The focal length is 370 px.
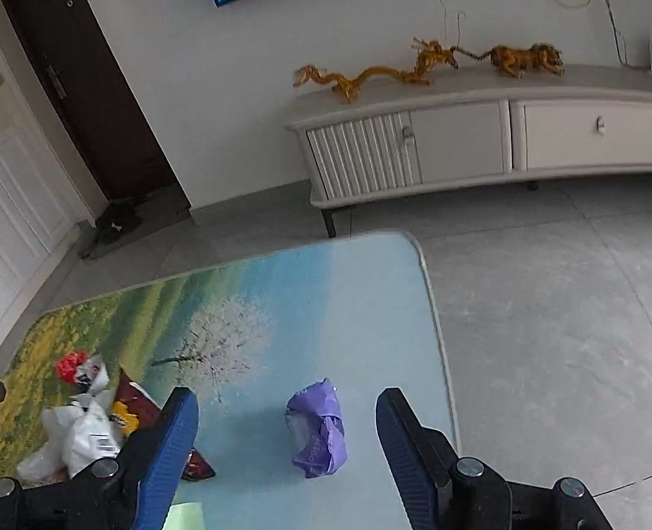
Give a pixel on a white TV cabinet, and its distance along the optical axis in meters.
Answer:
(503,140), 0.939 meters

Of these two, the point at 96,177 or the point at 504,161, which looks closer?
the point at 504,161

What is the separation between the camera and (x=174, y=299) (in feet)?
1.244

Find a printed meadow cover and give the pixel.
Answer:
(353, 303)

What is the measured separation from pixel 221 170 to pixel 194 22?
605mm

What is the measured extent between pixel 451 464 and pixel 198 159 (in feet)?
4.852

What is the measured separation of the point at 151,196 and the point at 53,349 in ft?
6.416

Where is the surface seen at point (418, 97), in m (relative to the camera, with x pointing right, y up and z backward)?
(0.252, 0.448, -0.898)

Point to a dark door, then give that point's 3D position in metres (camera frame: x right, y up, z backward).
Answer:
(76, 62), at (-1.412, 1.258, -1.581)

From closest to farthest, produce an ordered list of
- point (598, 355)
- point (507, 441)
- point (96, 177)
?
point (507, 441), point (598, 355), point (96, 177)

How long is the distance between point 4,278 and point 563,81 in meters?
2.597

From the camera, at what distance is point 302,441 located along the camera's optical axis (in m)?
0.193

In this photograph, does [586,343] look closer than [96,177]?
Yes

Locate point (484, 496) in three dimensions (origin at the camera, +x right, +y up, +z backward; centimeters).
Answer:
(3.6, -4.8, -6.3)

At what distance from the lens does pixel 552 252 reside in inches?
35.56

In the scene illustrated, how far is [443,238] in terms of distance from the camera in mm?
1066

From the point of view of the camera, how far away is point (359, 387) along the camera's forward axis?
242mm

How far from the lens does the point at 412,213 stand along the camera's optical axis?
1.202 meters

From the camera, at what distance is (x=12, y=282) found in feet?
4.930

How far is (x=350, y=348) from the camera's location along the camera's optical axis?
0.270 m

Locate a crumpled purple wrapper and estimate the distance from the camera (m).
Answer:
(317, 433), 0.186 m
